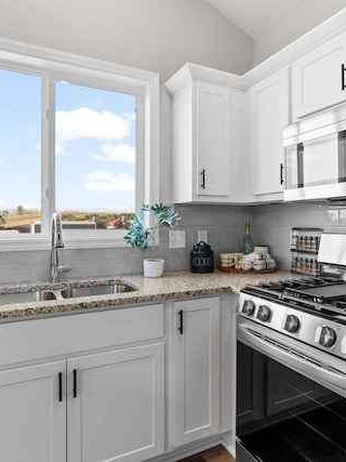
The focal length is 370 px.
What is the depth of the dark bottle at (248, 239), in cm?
268.6
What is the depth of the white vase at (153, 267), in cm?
225.0
